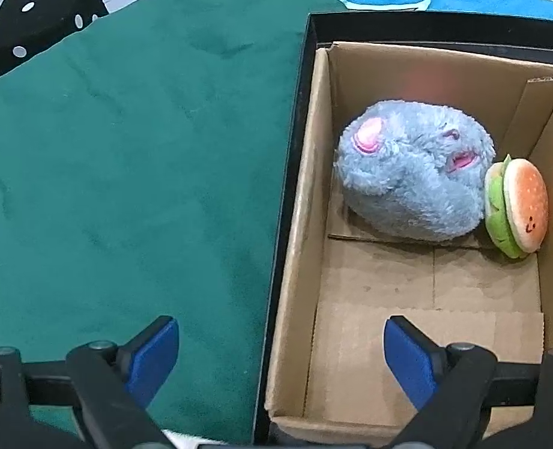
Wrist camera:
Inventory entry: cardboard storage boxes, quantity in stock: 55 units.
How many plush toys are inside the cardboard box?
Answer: Two plush toys.
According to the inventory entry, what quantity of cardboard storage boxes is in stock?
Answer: The quantity in stock is 55 units.
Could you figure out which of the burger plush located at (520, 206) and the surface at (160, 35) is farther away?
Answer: The surface at (160, 35).
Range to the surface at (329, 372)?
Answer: 242mm.
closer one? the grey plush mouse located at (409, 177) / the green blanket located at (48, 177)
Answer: The grey plush mouse.
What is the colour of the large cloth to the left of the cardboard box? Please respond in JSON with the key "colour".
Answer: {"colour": "green"}
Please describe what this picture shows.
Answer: Two plush toys rest in an open cardboard box beside a large cloth, with the jaws of a gripper visible at the bottom of the view.
